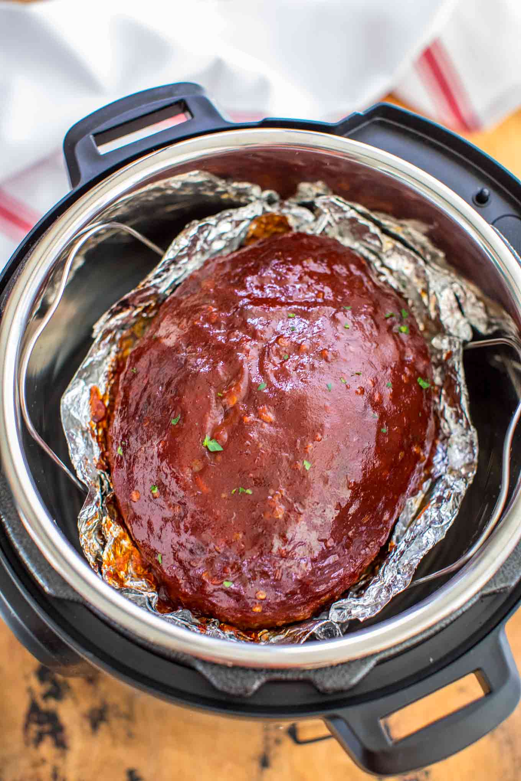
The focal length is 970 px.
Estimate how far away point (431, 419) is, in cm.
43.9
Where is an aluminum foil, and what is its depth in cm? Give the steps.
Location: (401, 272)
Edge pixels: (182, 624), (366, 210)
Size in the image = √((366 − 182)² + (624 − 210)²) = 453 px
True size ≈ 20.6 cm
Depth = focal length × true size / size in the image = 970 × 20.6 / 453 = 44.1 cm
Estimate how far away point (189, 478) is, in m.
0.40
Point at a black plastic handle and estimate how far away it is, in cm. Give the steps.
Location: (133, 121)
Edge pixels: (65, 157), (208, 99)
Size in the image = √((208 − 65)² + (157 − 99)²) = 154 px
True size ≈ 6.4 cm
Depth = focal length × true size / size in the image = 970 × 6.4 / 154 = 40.3 cm
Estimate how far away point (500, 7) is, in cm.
53.3
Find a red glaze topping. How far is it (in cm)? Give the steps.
Location: (271, 430)
Edge pixels: (218, 618), (324, 240)
Size in the image = √((324 − 218)² + (618 − 240)²) = 393 px
True size ≈ 16.5 cm
Depth = focal length × true size / size in the image = 970 × 16.5 / 393 = 40.7 cm
